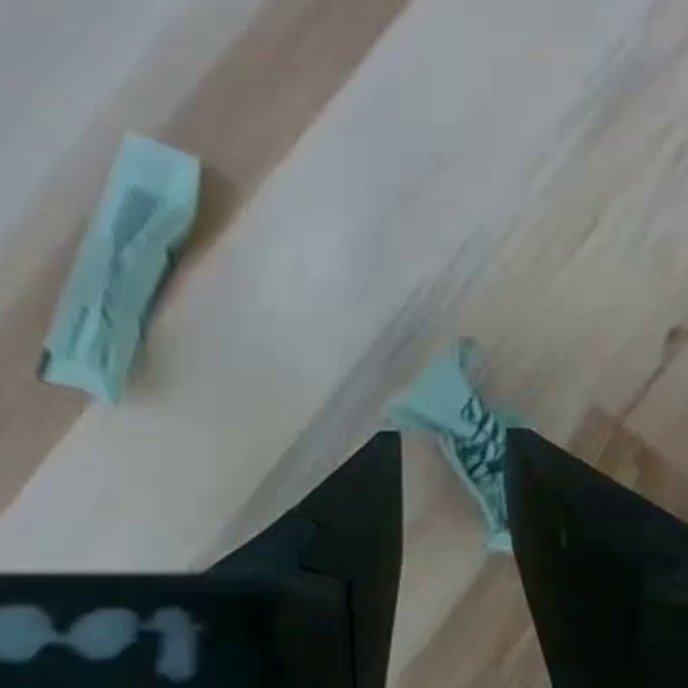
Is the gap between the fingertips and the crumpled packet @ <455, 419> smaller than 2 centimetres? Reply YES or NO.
NO
